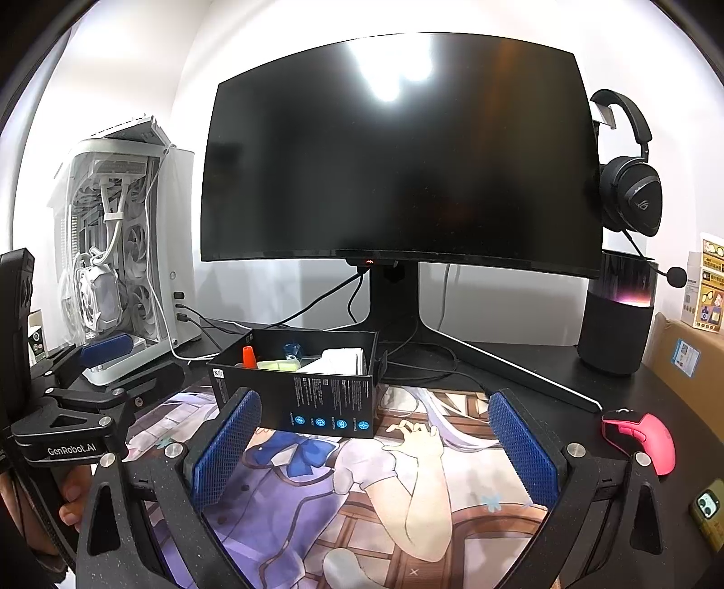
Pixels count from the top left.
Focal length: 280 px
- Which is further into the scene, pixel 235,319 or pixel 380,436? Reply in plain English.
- Pixel 235,319 is the farther one.
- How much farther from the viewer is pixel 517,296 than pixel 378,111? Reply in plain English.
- Something like 31.8 cm.
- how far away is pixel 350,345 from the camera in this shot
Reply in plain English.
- It's roughly 35.3 cm from the lens.
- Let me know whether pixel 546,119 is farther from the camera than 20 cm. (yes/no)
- Yes
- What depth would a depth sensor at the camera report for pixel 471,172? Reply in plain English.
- Roughly 28.3 cm from the viewpoint.
